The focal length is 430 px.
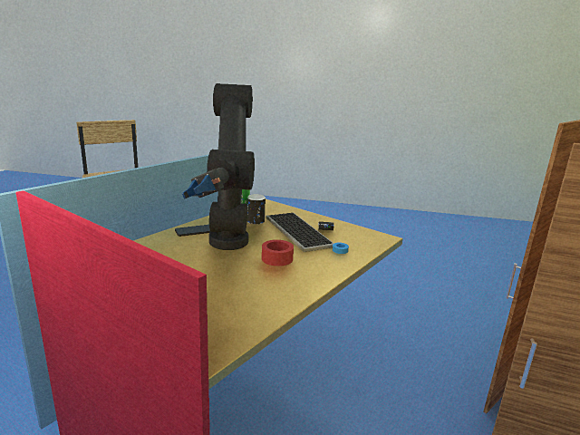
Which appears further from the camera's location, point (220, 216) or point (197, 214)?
point (197, 214)

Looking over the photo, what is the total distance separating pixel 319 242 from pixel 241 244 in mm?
284

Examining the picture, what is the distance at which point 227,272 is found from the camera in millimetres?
1351

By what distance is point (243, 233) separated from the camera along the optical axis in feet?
4.960

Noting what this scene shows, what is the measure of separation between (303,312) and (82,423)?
0.809 metres

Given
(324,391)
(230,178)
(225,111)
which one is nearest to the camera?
(230,178)

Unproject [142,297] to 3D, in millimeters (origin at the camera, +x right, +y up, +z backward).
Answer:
(-318, -173, -925)

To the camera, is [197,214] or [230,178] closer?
[230,178]

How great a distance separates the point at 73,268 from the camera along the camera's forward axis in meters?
1.096

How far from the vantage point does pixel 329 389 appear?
1.892m

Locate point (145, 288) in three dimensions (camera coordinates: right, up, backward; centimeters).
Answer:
(-30.6, -15.1, -90.9)

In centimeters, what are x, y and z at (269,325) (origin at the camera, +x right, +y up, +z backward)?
(-5.2, -27.6, -109.3)

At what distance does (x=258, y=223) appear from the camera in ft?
5.715

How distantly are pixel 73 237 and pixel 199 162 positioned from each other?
3.074 ft

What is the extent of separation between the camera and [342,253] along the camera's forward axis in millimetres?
1520

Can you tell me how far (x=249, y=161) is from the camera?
118.0 centimetres

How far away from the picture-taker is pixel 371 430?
1.689 m

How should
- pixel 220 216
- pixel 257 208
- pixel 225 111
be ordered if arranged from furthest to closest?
pixel 257 208 → pixel 220 216 → pixel 225 111

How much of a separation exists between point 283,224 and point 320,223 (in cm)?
14.9

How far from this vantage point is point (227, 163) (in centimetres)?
115.2

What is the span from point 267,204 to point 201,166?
13.65 inches

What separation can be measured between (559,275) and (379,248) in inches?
23.64
